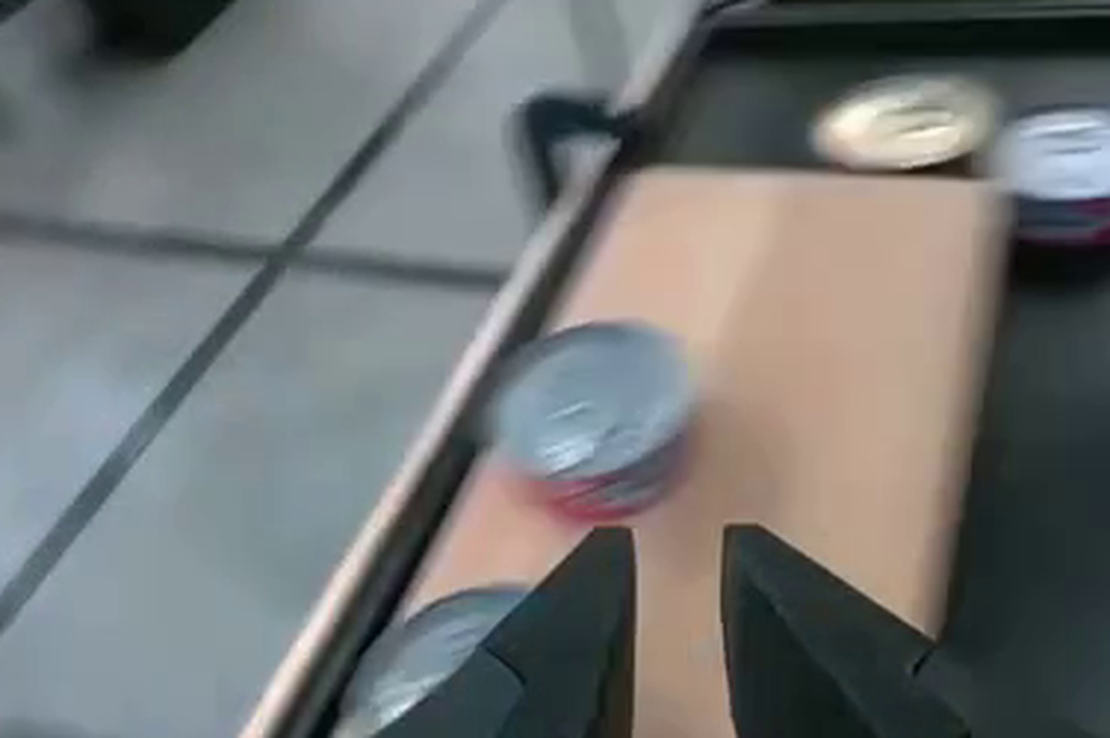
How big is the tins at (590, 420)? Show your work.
Actual span ≈ 8.9 cm
Edges: (559, 515), (624, 322)
Span in the image = sqrt((624 - 559)^2 + (515 - 322)^2) = 204 px
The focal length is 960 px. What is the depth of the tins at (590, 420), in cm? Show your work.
Distance from the camera = focal length * actual span / span in the image = 960 * 8.9 / 204 = 41.9 cm
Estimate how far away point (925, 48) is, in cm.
64.2
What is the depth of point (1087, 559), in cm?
38.8
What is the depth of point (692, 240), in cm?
50.4
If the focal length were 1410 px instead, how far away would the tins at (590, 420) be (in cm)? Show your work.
Distance from the camera = focal length * actual span / span in the image = 1410 * 8.9 / 204 = 61.5 cm
